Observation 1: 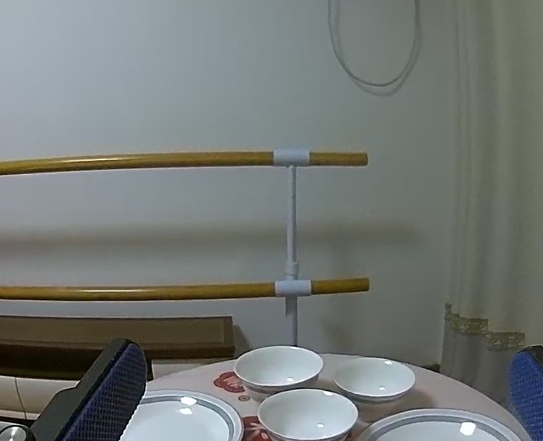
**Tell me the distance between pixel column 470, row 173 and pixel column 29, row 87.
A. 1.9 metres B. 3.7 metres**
A

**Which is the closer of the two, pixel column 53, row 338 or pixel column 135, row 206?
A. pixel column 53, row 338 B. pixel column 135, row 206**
A

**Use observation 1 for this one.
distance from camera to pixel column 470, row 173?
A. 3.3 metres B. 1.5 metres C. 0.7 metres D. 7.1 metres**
B

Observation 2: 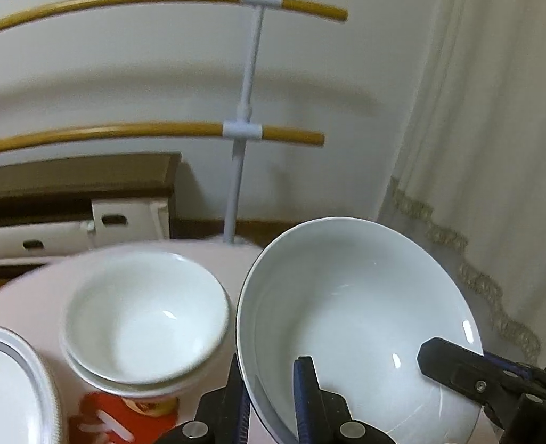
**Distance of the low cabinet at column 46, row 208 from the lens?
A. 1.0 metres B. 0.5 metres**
A

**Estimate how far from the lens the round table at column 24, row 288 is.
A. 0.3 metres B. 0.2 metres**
A

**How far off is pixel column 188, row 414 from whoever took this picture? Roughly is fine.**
0.2 metres

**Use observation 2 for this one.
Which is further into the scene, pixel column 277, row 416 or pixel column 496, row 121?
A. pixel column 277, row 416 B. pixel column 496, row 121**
B

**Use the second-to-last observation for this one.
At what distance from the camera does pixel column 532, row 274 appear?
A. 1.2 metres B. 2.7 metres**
A

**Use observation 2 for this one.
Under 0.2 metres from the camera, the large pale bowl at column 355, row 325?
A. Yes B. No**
A

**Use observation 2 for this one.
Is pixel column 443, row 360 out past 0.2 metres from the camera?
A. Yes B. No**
B

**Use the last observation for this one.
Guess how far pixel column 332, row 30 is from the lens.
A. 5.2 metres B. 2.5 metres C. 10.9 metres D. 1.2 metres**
D

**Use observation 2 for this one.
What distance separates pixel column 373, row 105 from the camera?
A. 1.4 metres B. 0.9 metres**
A

